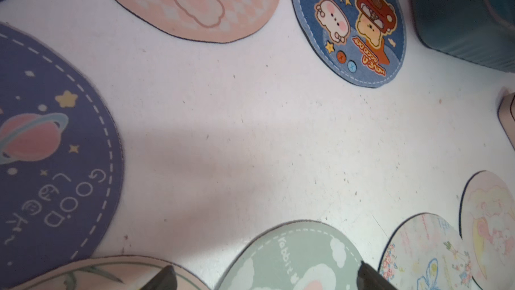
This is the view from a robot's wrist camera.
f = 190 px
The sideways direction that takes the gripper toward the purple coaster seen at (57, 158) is left.
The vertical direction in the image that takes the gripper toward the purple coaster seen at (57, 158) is up.
